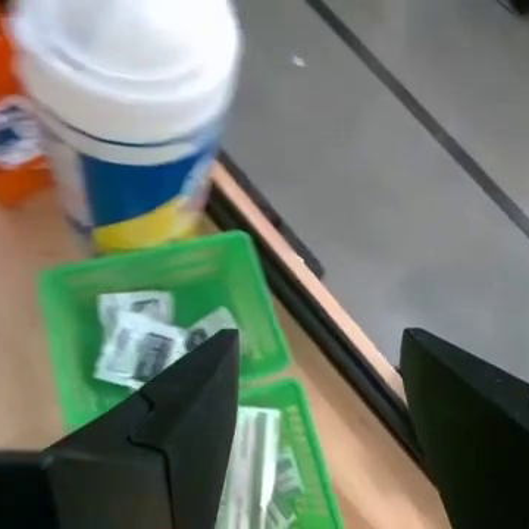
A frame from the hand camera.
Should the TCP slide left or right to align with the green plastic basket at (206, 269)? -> left
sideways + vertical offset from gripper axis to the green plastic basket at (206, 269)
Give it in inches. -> left by 2.8 and down by 3.4
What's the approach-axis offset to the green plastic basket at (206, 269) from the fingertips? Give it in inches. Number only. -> 10.6
